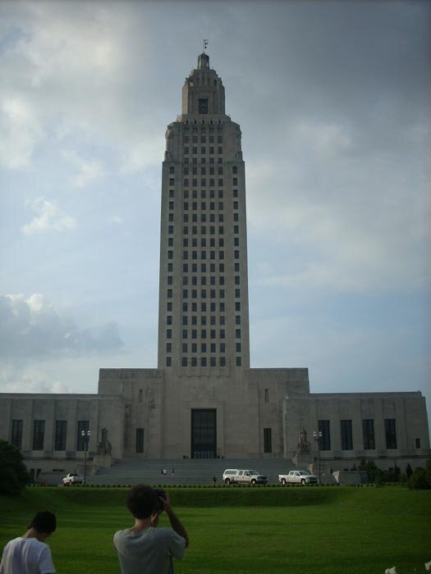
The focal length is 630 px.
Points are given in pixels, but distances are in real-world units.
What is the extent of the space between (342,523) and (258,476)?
26.6 meters

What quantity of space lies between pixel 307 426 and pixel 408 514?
43.9 meters

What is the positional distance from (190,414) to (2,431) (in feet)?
70.7

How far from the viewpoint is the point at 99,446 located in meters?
67.3

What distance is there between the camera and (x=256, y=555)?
16.6m

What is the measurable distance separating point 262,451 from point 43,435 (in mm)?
25395

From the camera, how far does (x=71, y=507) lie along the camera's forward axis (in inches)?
1426

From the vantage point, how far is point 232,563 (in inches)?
605

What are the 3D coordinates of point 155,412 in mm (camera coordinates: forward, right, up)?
(75875, -7201, -15143)

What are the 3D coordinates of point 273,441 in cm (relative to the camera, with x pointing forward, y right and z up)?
(7469, 689, -1830)

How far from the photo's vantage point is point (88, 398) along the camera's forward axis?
73.8m

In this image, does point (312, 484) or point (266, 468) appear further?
point (266, 468)

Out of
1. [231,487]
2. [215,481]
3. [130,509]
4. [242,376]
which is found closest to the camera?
[130,509]

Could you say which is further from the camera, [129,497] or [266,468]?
[266,468]

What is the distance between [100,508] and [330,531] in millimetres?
18183

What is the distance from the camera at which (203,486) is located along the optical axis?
4584 centimetres

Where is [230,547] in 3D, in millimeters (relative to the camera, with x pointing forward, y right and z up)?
(18297, 428, -7553)

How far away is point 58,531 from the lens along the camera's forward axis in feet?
74.5

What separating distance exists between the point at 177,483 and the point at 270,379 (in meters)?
25.0

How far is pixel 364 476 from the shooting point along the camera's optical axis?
5672 cm

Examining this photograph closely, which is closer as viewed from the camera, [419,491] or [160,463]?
[419,491]

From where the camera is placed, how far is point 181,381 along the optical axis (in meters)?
77.6

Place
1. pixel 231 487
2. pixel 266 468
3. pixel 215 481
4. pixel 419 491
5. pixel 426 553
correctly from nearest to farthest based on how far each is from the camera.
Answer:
pixel 426 553
pixel 419 491
pixel 231 487
pixel 215 481
pixel 266 468
